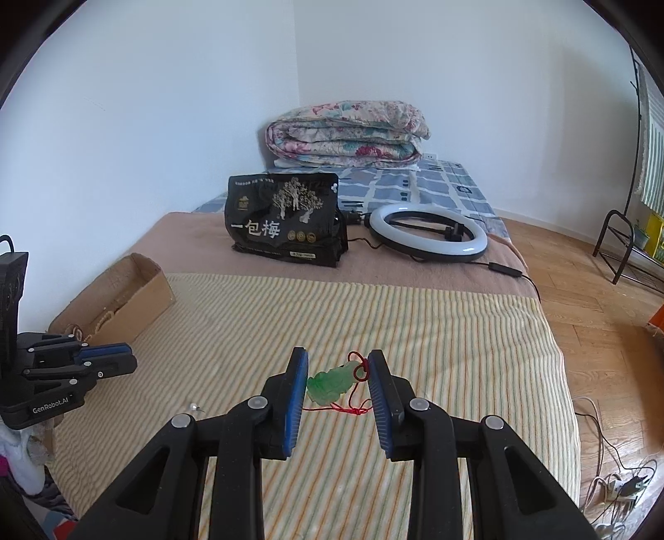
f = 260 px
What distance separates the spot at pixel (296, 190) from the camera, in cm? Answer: 39 cm
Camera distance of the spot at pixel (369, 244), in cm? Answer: 44 cm
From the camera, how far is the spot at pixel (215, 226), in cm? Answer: 60 cm
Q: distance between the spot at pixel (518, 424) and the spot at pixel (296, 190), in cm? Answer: 45 cm
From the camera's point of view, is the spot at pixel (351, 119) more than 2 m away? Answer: no
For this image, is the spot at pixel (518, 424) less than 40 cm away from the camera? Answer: yes
